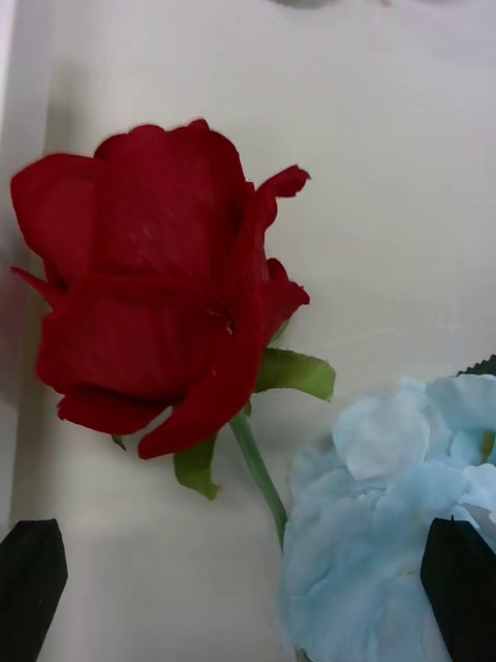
<question>Which object lies further away from the lens, the spot at (197,570) or the spot at (213,305)? Answer in a sentence.</question>
<answer>The more distant is the spot at (197,570).</answer>
<question>Estimate the distance that separates the spot at (132,175) and the spot at (374,353). Roughly is fine. Tell me briefly.</question>
<answer>About 11 cm, straight-line.</answer>
<question>Is the spot at (374,353) farther from the camera than the spot at (132,175), or is it the other way around? Answer in a sentence.</question>
<answer>The spot at (374,353) is the more distant one.</answer>
<question>The spot at (23,110) is less than 18 cm from camera, true?</question>
<answer>Yes.</answer>
